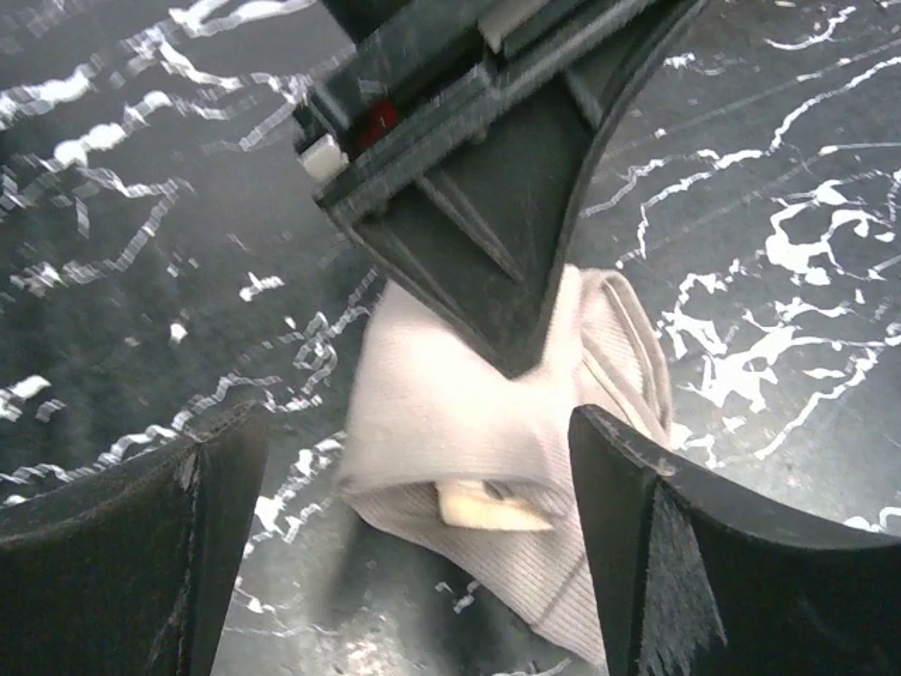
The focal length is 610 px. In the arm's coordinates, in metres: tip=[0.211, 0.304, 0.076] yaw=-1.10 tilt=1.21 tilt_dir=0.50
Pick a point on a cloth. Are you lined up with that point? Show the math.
Cloth: at (456, 457)
Going straight down, the gripper lands at: (424, 434)
Error right in the picture ≈ 0.009 m
Error up in the picture ≈ -0.007 m
Picture right, in the arm's axes = (cos(yaw), sin(yaw)) = (cos(-1.10), sin(-1.10)) = (0.454, -0.891)
Picture up, in the arm's axes = (-sin(yaw), cos(yaw)) = (0.891, 0.454)
Move = error right × picture right + error up × picture up = 0.009 × (0.454, -0.891) + (-0.007) × (0.891, 0.454) = (-0.002, -0.011) m
Goal = tip + move = (0.211, 0.304) + (-0.002, -0.011) = (0.209, 0.293) m
Length of the move = √((-0.002)² + (-0.011)²) = 0.011 m
Lined up (within 0.02 m)? 0.011 < 0.02, so yes
